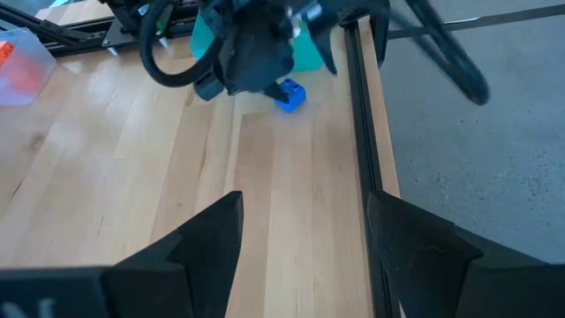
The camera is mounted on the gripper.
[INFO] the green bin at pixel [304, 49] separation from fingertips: 307 millimetres
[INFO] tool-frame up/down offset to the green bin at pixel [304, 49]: up: 59 millimetres
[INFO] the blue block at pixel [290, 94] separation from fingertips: 276 millimetres
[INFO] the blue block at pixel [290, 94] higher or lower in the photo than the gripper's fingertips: higher
